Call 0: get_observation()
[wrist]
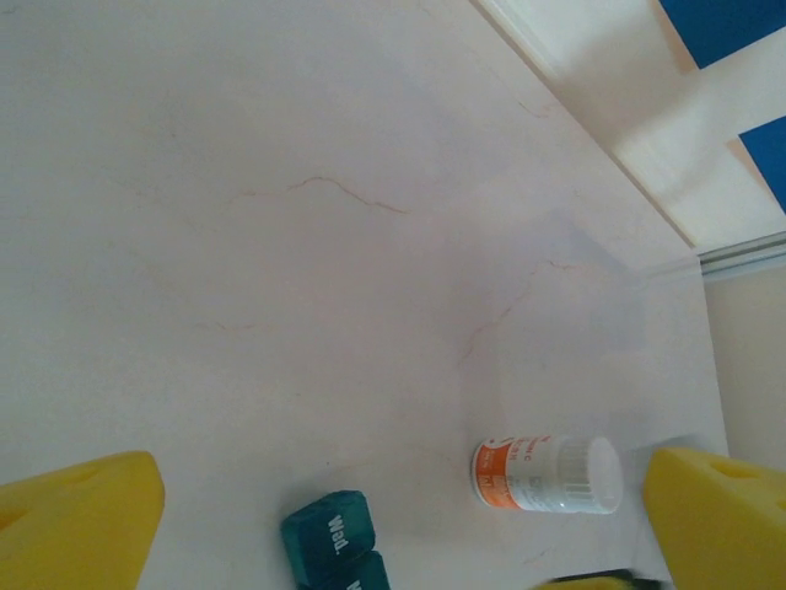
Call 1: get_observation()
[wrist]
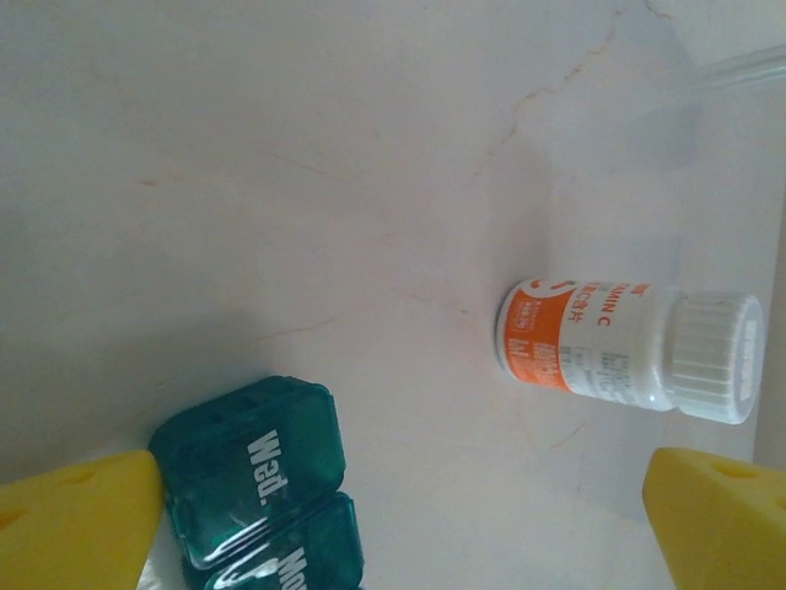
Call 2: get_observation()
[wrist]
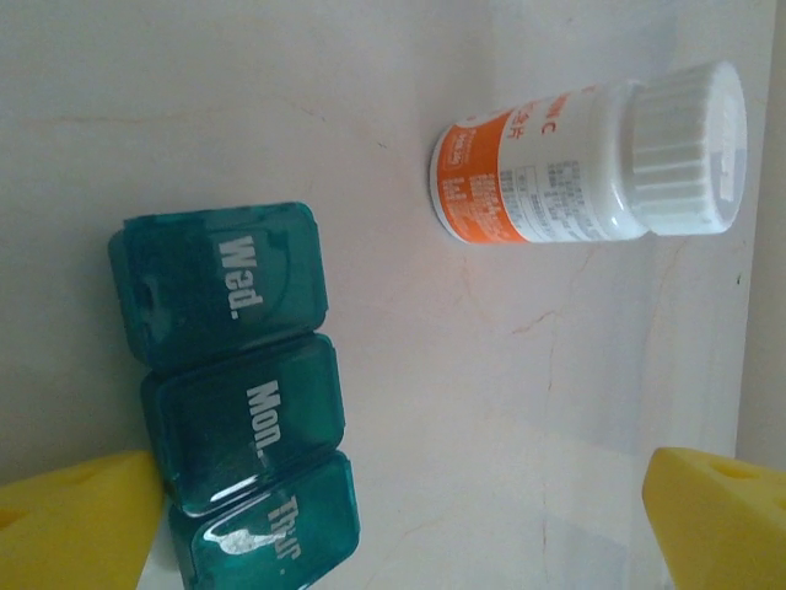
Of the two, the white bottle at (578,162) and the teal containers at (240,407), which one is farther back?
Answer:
The white bottle.
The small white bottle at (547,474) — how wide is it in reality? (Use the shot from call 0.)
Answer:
~4.3 cm.
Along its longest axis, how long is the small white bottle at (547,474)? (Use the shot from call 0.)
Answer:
~8.9 cm.
